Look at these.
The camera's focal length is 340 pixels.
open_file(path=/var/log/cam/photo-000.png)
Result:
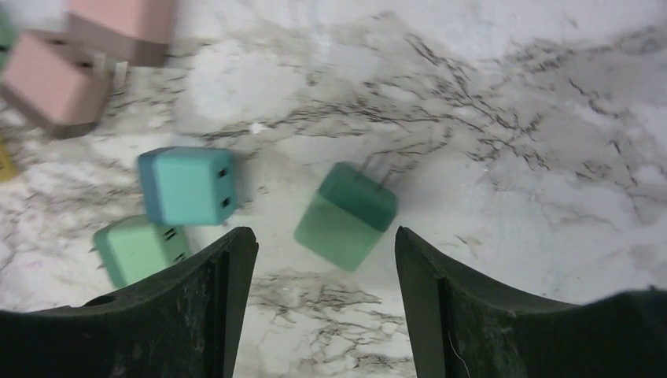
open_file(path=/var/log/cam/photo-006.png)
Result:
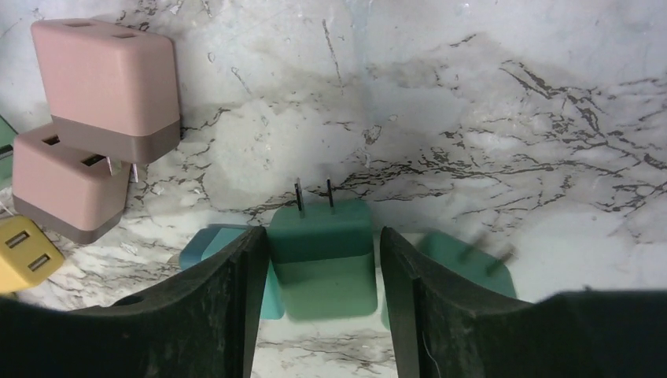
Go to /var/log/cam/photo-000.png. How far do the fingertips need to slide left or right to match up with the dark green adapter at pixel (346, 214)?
Right: 1.1 cm
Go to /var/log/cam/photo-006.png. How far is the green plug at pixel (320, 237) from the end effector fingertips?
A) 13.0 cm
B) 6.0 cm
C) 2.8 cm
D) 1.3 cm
D
